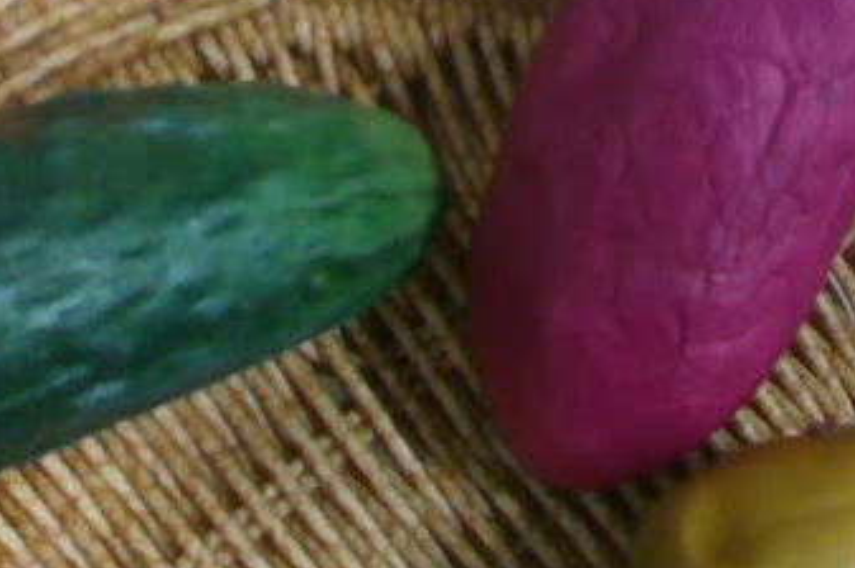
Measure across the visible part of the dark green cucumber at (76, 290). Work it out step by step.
Actual span ≈ 3.7 cm
Edge pixels: (0, 114), (130, 414)
Apparent span = sqrt((130 - 0)^2 + (414 - 114)^2) = 327 px
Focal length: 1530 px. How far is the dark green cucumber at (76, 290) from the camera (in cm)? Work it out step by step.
Distance from the camera = focal length * actual span / apparent span = 1530 * 3.7 / 327 = 17.3 cm
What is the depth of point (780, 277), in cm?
18.7
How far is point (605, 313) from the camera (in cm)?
18.6
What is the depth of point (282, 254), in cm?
18.3
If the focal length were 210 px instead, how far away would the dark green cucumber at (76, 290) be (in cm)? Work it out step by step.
Distance from the camera = focal length * actual span / apparent span = 210 * 3.7 / 327 = 2.4 cm
